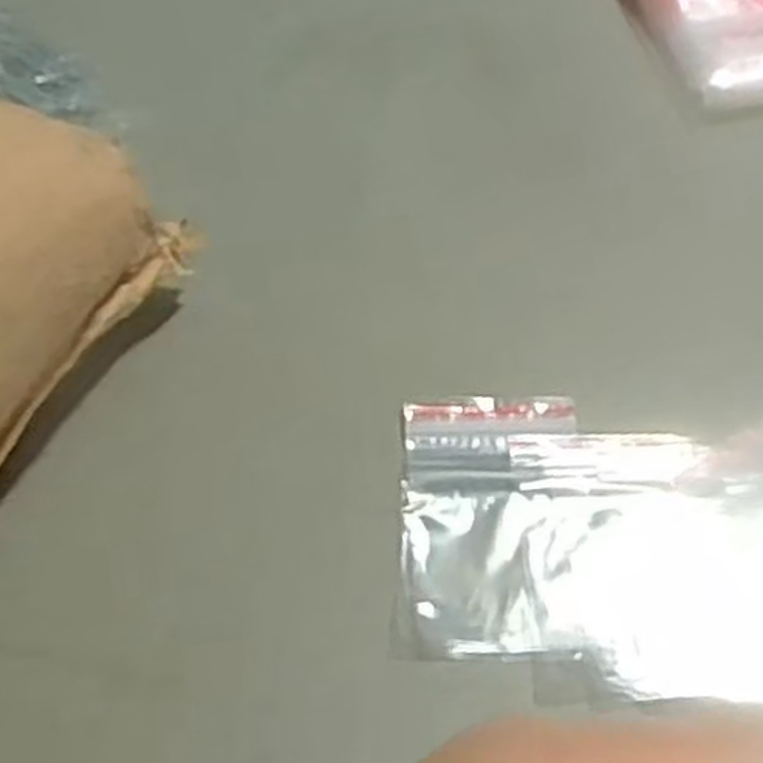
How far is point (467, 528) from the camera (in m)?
0.41
